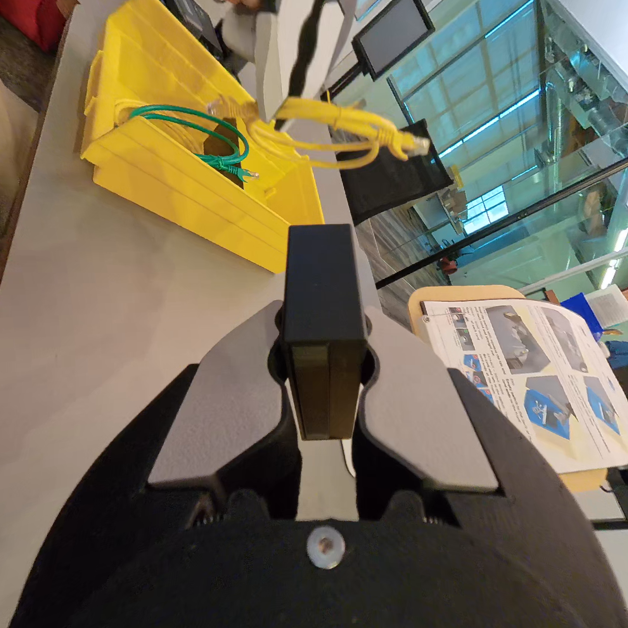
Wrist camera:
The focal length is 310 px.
Prompt: Depth of the yellow bin near column 193, row 201 from the viewer, in centimetres?
Response: ~36.0 centimeters.

Prompt: When you look at this photo, can you tell me which of the two, point column 429, row 417 or the printed sheet near column 536, row 383, is positioned farther away from the camera that took it?
Response: The printed sheet near column 536, row 383.

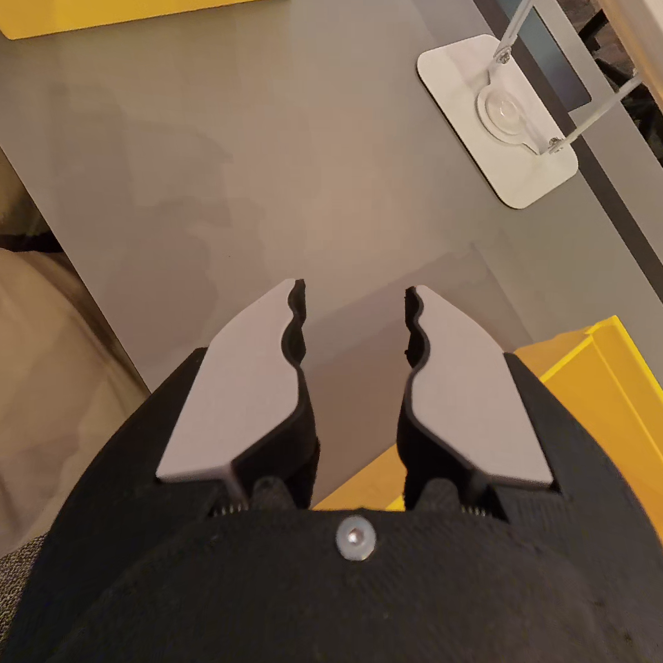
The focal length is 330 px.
Prompt: Depth of the table near column 216, row 132 from the viewer, in centimetres?
Response: ~29.9 centimeters.

Prompt: When you look at this photo, can you tell me which of the two, point column 503, row 238 or point column 563, row 450, is positioned farther away from the camera that took it?
Response: Point column 503, row 238.

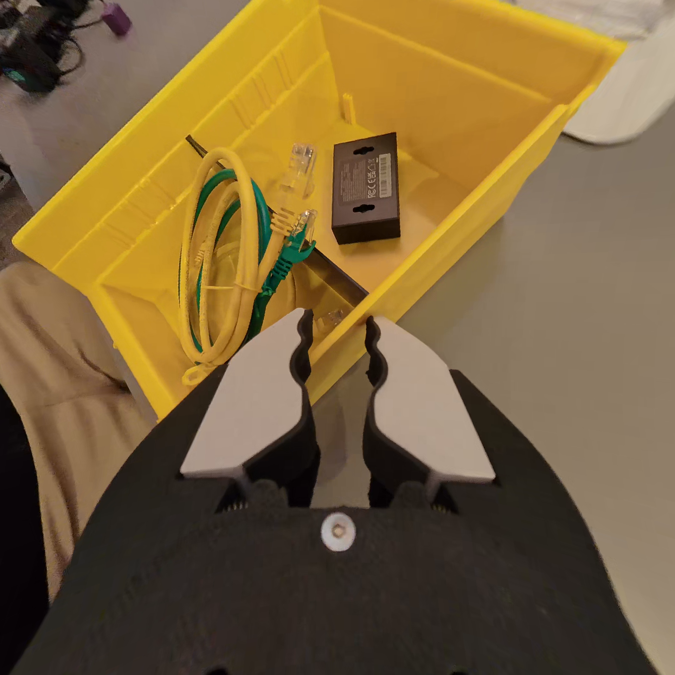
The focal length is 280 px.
Prompt: Depth of the small black switch near column 365, row 188 from the viewer, in centimetres?
Response: ~21.8 centimeters.

Prompt: When you look at this photo, can you tell me which of the two, point column 118, row 26 or the yellow bin near column 438, row 91, is positioned farther away from the camera that took it?
Response: Point column 118, row 26.

